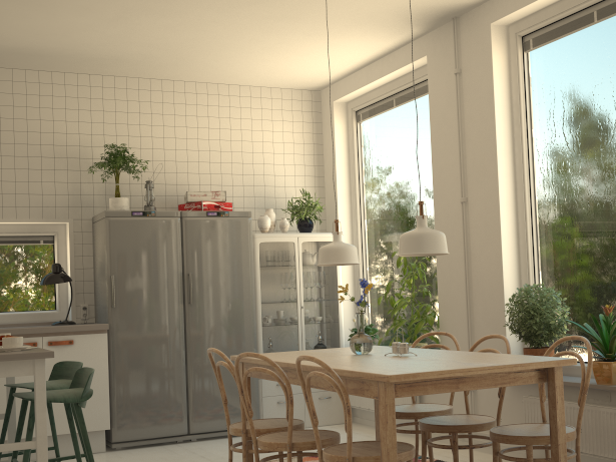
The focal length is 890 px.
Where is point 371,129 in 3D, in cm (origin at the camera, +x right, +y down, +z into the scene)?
(53, -85, 750)

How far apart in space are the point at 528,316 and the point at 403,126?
7.61ft

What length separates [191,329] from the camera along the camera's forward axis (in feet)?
22.3

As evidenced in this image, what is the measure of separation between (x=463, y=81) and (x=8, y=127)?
136 inches

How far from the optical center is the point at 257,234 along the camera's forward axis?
7.15 metres

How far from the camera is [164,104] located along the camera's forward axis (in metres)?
7.40

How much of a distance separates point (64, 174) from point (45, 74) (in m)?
0.79

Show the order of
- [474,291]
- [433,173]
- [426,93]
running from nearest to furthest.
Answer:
[474,291], [433,173], [426,93]

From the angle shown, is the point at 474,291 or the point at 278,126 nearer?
the point at 474,291

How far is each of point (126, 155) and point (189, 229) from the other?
0.89 metres

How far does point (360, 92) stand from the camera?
7453 mm

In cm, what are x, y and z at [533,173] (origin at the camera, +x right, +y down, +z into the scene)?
(142, -36, 553)

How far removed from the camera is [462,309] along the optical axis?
19.5ft

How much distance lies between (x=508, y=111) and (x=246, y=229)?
2374 millimetres

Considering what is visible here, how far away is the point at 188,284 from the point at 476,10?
291 cm

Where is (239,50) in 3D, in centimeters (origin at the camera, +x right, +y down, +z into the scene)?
(-50, -133, 663)

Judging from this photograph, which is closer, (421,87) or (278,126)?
(421,87)

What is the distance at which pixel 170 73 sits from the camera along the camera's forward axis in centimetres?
724

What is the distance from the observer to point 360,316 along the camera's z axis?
4.49 meters

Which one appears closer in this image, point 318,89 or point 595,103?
point 595,103

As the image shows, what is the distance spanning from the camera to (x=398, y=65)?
6.73 meters

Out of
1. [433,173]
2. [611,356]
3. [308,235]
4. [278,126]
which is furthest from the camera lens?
[278,126]

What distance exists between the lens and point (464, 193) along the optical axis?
19.3ft
